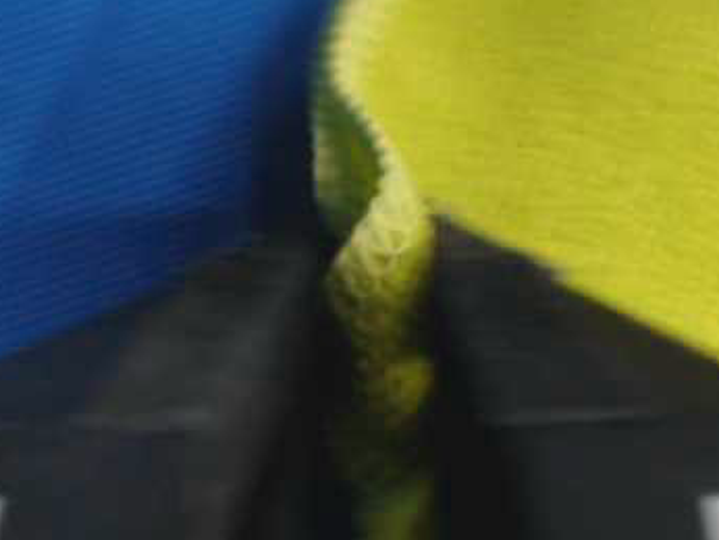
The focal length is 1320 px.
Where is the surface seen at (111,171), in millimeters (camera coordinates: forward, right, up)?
(135, -25, 10)

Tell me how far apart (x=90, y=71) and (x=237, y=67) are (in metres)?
0.015

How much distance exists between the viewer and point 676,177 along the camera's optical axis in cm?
16.3

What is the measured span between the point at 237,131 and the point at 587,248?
0.049m

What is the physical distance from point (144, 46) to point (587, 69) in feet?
0.191

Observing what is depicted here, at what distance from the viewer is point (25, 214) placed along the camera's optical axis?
5.22 inches

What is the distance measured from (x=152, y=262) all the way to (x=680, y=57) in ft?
0.245

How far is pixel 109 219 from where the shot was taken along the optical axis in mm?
133

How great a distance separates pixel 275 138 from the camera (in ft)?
0.458

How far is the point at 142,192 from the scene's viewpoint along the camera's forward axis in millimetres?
134

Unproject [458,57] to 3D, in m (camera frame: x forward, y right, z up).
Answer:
(0.166, 0.012, 0.027)

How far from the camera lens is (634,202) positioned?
0.163 m

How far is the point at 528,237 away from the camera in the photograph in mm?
162

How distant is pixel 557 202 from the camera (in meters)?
0.163

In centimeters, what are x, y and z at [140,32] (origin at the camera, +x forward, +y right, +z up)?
(14.0, -2.3, 2.5)

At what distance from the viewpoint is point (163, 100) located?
0.451 ft

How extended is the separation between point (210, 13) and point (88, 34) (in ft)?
0.043
